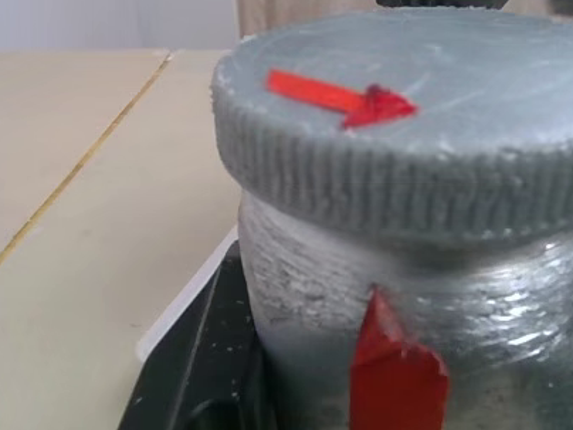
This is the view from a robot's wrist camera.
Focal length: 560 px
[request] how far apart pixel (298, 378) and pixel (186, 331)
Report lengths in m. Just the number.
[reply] 0.015
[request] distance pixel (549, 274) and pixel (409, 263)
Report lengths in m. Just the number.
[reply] 0.014
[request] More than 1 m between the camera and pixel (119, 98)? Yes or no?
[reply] no
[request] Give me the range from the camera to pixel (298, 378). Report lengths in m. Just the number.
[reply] 0.064
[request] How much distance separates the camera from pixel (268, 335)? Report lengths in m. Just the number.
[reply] 0.064
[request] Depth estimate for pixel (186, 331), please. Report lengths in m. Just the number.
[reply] 0.068
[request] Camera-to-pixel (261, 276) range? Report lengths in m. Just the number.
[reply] 0.062
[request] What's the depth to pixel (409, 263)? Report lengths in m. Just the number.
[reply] 0.053
